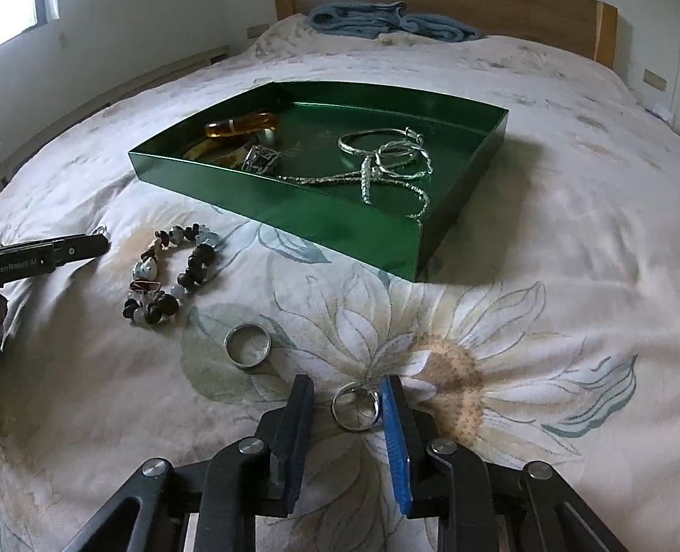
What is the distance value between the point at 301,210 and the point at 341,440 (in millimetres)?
111

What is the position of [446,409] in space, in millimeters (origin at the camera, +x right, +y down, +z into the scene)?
(36, 45, 98)

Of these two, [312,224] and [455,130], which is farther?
[455,130]

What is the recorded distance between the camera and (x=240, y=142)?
28.1 cm

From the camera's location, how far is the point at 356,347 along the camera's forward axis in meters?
0.121

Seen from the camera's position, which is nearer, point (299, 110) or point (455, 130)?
point (455, 130)

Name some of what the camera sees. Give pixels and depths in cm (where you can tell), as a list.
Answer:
- green tray (288,207): 16.6 cm
- small silver ring (354,406)
- amber bangle (241,124)
- folded blue towel (382,19)
- wider silver ring (247,345)
- chain (387,160)

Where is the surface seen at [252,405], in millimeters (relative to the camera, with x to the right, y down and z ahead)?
(-32, 46, 107)

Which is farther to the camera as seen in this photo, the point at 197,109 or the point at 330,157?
the point at 197,109

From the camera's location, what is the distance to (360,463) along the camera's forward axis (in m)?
0.090

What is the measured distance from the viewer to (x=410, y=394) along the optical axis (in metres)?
0.104

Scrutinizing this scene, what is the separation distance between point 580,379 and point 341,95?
35.8cm

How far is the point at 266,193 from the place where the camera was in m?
0.171

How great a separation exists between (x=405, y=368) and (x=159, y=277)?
141 mm

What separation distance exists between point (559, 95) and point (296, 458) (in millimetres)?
738

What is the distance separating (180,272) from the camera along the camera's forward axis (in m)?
0.165

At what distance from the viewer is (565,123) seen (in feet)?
1.028

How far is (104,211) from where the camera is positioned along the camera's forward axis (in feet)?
0.793
